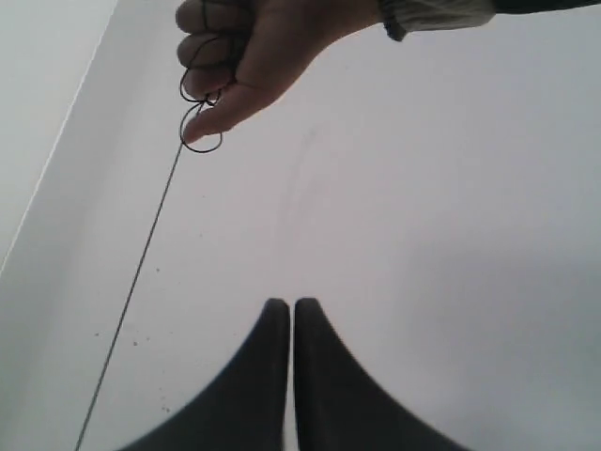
Depth check: which is nearer the camera, point (86, 298) or point (404, 338)?
Answer:
For point (86, 298) versus point (404, 338), closer to the camera is point (404, 338).
Distance from camera: which is greater, point (187, 267) or point (396, 334)?
Answer:
Given point (187, 267) and point (396, 334), the farther one from the lens is point (187, 267).
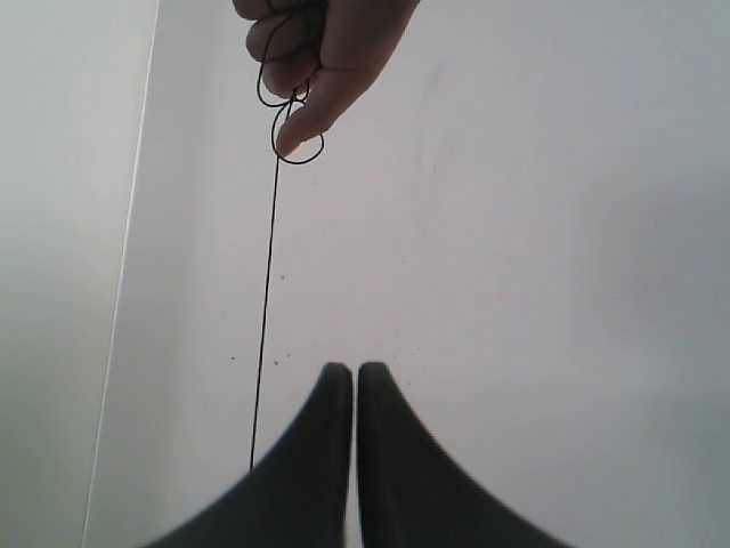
Depth check: which is nearer the camera, point (47, 212) or point (524, 138)?
Answer:
For point (47, 212) versus point (524, 138), closer to the camera is point (524, 138).
Distance from camera: which is greater, point (567, 177) or point (84, 243)?
Answer:
Given point (567, 177) and point (84, 243), the farther one from the lens is point (84, 243).
